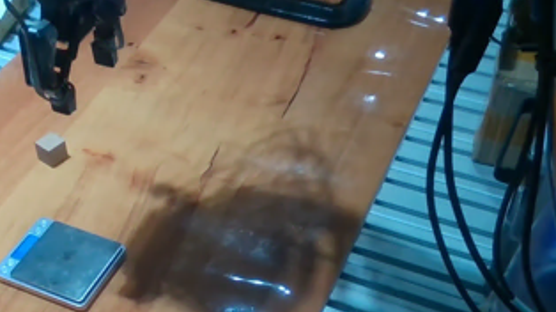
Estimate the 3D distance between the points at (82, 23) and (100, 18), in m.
0.036
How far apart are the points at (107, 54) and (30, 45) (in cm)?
13.7
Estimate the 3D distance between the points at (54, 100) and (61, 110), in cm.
1.3
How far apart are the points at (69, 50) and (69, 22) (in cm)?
2.6
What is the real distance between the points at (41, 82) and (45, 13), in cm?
6.3
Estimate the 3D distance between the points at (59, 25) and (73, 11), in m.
0.024
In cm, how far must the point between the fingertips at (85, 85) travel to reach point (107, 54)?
4.5
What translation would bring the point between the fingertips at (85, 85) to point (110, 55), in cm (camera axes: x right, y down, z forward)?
2.4, -3.5, 1.4
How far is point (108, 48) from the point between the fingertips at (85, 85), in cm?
4.8
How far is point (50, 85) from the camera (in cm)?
76.4
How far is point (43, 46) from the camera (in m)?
0.734
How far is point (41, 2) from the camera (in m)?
0.742
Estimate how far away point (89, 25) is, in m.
0.795
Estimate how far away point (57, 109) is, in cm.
80.8
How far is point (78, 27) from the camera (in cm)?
76.5
